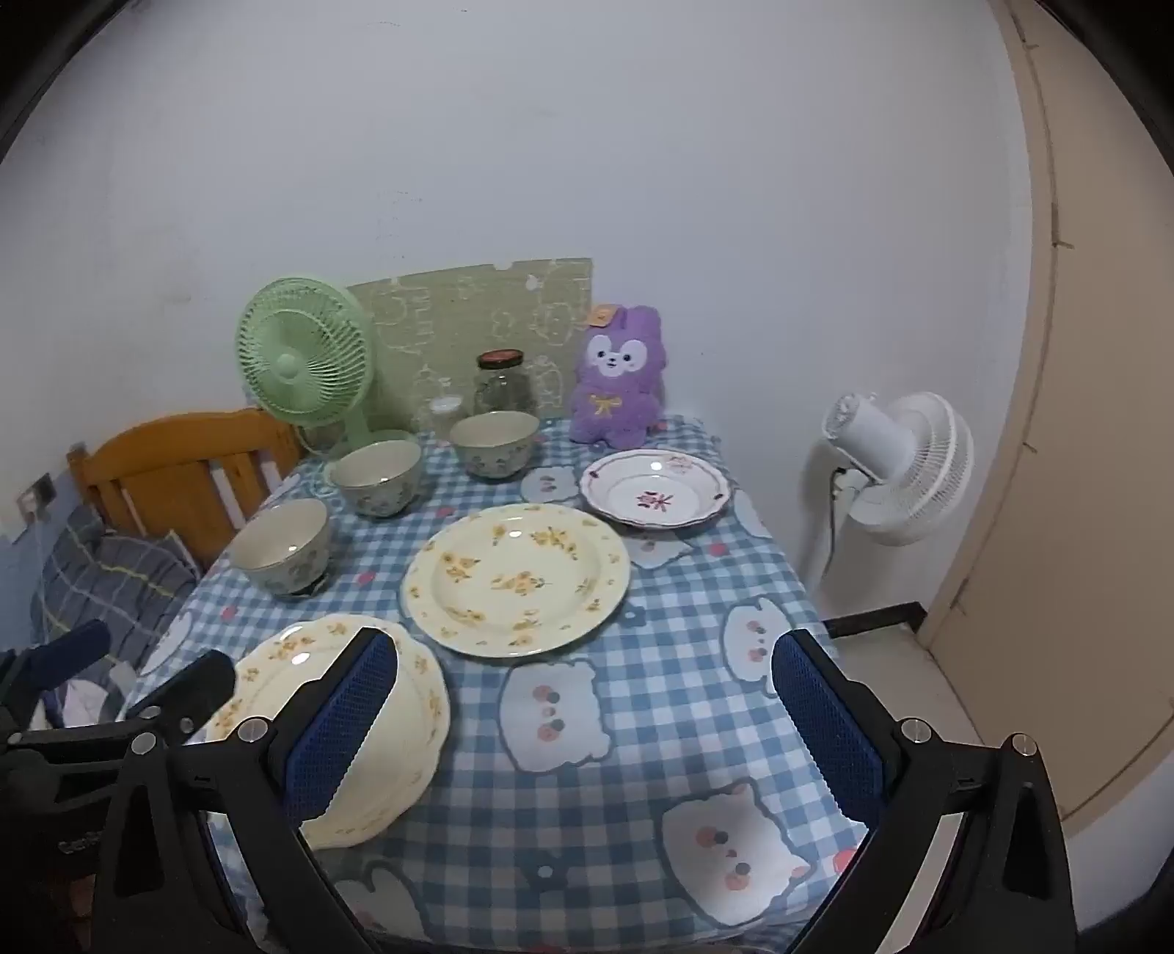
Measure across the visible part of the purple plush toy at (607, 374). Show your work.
Actual span ~ 12.3 cm
Edges: (578, 372), (660, 380)
Span in the image = sqrt((660 - 578)**2 + (380 - 372)**2) = 82 px
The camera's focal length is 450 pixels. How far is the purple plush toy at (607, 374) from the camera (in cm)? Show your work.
Distance = focal length * actual span / span in the image = 450 * 12.3 / 82 = 67.5 cm
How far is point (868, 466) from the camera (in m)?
0.645
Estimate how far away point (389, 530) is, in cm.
51.6
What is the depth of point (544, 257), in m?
0.626
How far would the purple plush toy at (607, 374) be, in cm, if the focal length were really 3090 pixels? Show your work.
Distance = focal length * actual span / span in the image = 3090 * 12.3 / 82 = 463.5 cm
